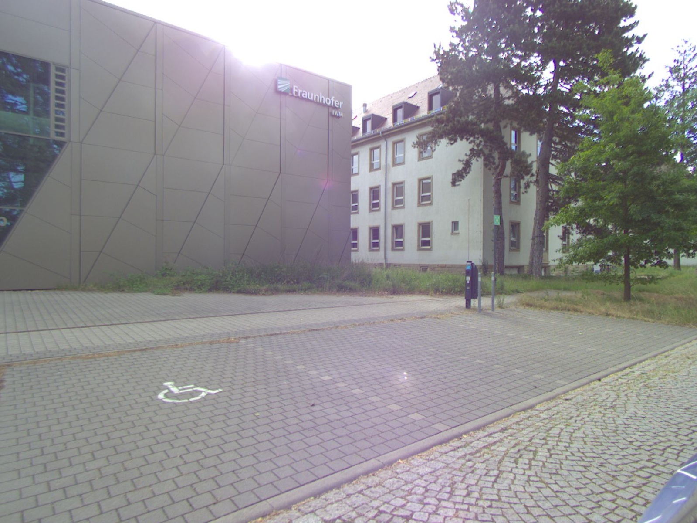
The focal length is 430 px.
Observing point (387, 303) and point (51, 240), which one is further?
point (51, 240)

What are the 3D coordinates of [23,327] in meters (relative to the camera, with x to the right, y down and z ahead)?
(-6.21, 1.21, 8.20)

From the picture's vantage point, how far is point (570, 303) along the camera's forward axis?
43.4 feet

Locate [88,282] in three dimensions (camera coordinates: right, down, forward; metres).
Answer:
(-8.88, 0.70, 14.71)

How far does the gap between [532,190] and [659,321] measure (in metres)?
24.7

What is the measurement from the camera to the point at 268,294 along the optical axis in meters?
14.4

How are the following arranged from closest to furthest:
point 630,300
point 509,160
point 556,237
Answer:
point 630,300
point 509,160
point 556,237

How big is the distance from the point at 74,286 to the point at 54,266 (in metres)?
0.94

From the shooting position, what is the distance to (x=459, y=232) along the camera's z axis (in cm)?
3149

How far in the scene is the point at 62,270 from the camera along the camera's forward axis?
14567 millimetres

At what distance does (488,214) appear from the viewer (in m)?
30.2

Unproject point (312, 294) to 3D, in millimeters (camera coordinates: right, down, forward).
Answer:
(-1231, 1099, 14960)

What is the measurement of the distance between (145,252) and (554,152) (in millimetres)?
27102

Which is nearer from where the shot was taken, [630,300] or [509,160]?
[630,300]

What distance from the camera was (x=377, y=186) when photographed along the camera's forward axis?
126 ft

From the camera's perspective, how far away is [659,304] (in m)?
12.0

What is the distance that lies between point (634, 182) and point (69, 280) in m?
19.2

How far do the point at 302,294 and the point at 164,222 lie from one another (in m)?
6.38

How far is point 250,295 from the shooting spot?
13.9 m

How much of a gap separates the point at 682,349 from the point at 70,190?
17.4 metres

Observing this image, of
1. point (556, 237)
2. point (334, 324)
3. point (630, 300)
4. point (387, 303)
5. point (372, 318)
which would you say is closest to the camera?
point (334, 324)

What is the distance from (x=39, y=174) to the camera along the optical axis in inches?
558

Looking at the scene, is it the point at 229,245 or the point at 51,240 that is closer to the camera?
the point at 51,240
